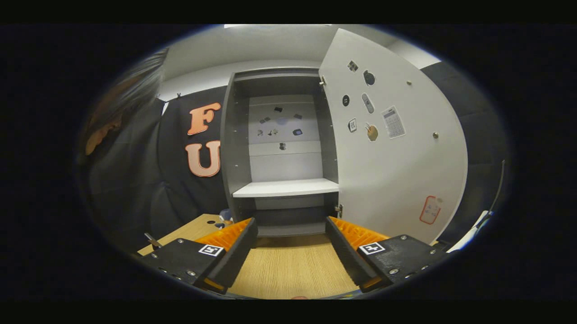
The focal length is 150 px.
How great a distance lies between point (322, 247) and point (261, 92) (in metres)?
0.41

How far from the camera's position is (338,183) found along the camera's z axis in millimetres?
206

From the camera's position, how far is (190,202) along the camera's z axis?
461 mm

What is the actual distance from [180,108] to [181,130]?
120 mm

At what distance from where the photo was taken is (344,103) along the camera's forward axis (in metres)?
0.15

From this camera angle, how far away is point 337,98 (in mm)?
172

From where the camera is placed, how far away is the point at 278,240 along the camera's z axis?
25.3cm

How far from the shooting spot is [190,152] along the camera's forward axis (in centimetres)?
46.0

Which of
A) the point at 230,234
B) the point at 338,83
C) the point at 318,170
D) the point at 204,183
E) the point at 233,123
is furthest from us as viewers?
the point at 204,183

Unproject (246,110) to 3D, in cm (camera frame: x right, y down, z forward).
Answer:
(-10.1, -15.0, 30.7)

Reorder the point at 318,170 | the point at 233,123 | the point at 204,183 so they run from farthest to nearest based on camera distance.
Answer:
the point at 204,183 → the point at 318,170 → the point at 233,123

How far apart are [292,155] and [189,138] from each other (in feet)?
1.42

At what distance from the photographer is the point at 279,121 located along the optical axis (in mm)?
333

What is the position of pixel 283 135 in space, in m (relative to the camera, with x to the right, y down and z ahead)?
(-0.013, -0.080, 0.331)

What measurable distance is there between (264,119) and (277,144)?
0.08 m

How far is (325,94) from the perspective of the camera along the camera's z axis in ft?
0.73

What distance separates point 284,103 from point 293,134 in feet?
0.33

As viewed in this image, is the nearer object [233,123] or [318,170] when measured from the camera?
[233,123]

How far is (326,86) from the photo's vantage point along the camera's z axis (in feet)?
0.68

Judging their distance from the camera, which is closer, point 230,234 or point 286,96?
point 230,234

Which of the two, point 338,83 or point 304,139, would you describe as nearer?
point 338,83

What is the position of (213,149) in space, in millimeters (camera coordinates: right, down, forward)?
(-281, -69, 479)
